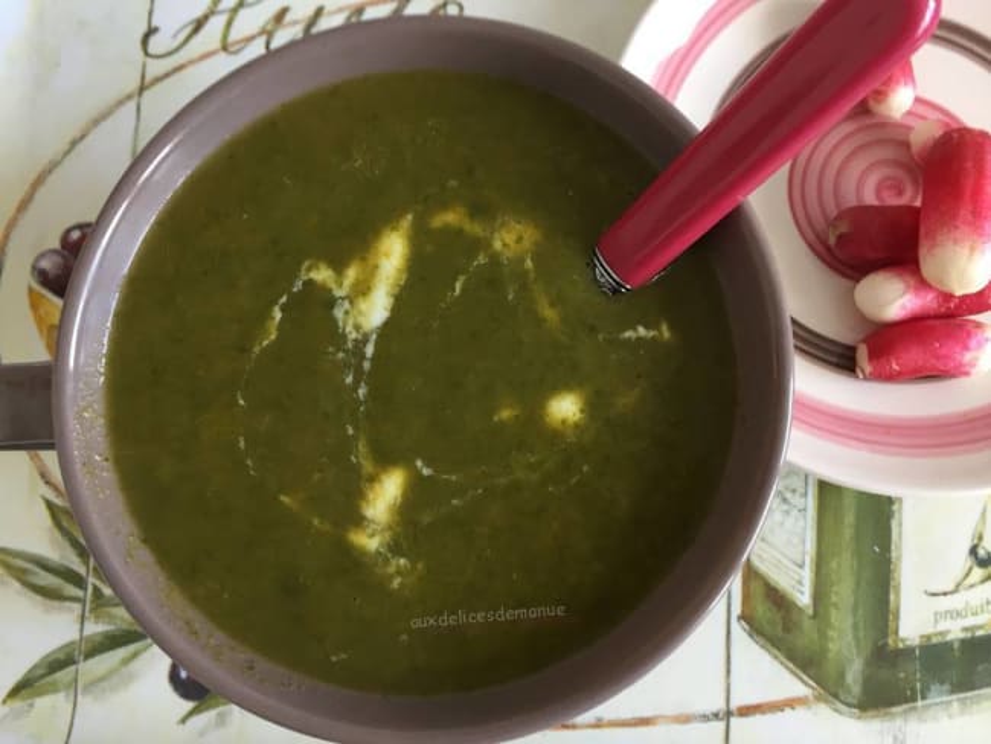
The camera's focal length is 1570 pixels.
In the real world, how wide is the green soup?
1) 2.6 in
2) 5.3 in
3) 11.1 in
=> 2
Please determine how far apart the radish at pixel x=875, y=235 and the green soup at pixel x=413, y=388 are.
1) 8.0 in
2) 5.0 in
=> 2
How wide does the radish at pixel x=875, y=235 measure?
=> 0.6 in
